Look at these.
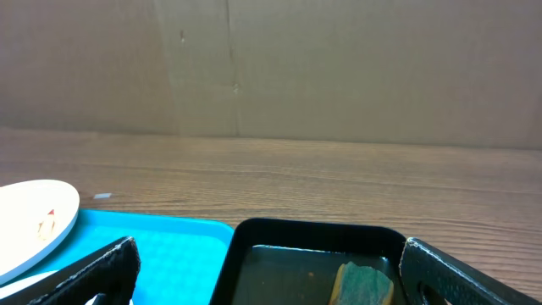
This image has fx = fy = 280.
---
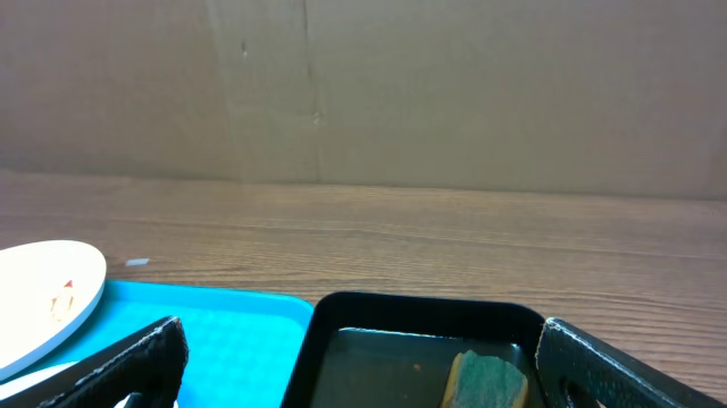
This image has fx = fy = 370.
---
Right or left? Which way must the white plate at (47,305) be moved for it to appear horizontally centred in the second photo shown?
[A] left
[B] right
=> B
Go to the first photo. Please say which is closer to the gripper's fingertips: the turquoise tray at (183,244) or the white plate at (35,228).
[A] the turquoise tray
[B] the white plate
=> A
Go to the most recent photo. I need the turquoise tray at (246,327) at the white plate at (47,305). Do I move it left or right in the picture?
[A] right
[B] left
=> B
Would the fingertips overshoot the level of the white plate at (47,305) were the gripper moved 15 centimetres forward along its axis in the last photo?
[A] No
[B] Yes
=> A
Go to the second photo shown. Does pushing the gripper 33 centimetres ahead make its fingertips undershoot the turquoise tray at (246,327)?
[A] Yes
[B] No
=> B
